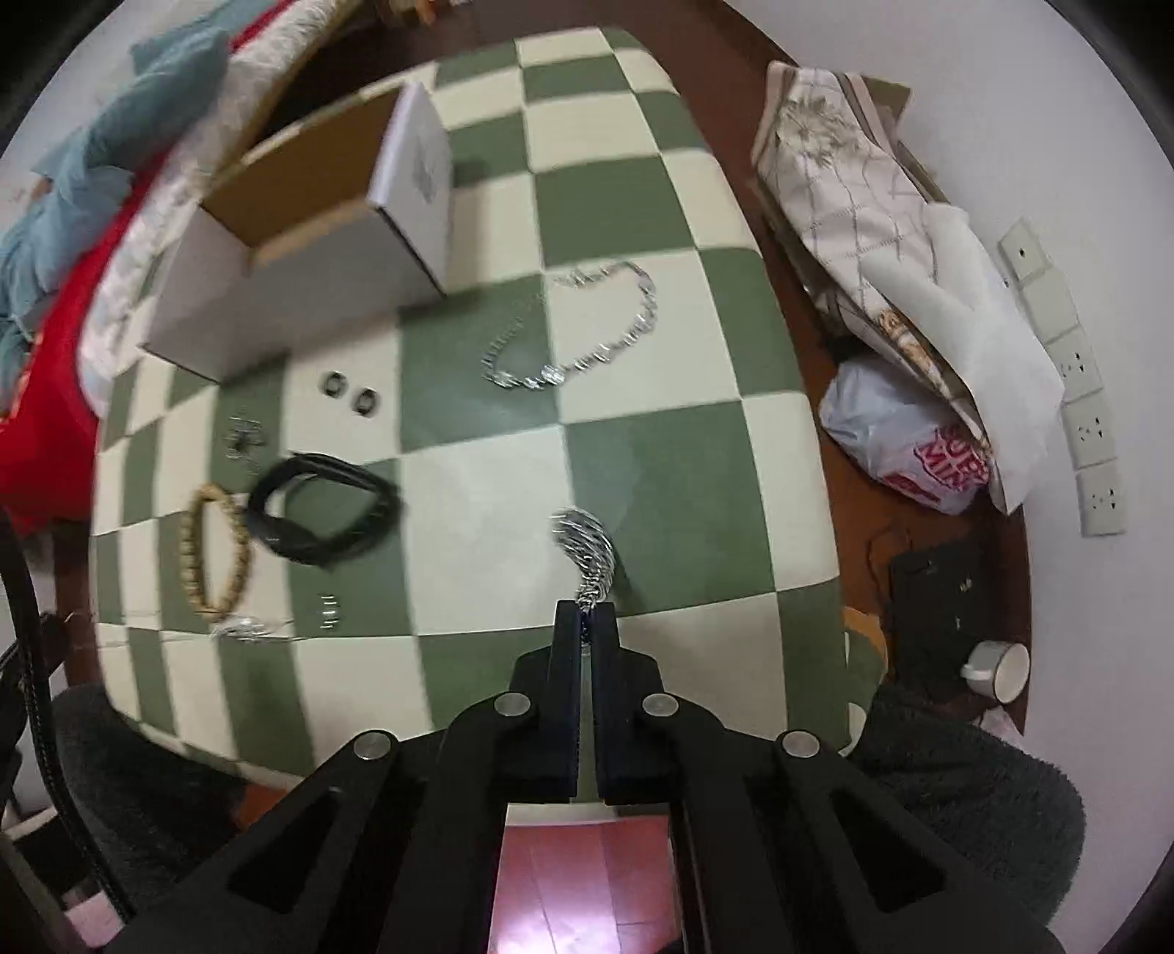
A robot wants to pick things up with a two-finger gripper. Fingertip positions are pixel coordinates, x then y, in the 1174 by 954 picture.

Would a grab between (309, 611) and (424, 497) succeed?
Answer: No

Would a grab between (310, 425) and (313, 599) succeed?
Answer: Yes

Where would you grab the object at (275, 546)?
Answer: [[299, 578], [346, 437]]

